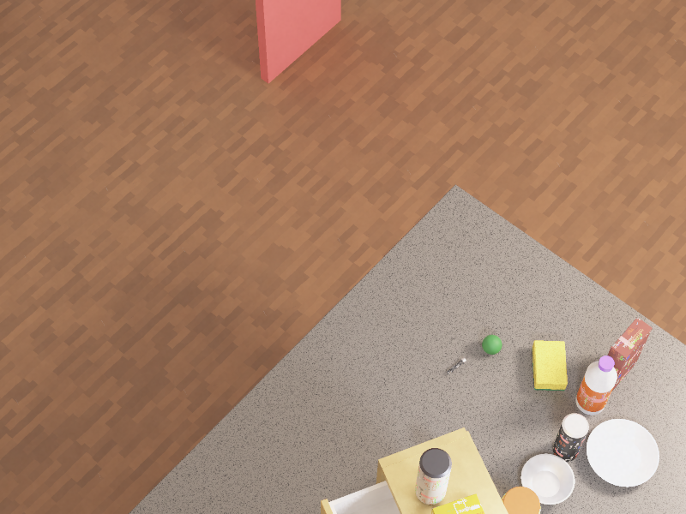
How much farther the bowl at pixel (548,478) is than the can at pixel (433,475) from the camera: 0.53 metres.
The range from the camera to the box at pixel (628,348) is 2.61 metres.
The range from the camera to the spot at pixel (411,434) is 2.69 metres.
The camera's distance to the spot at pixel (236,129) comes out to 3.89 metres.
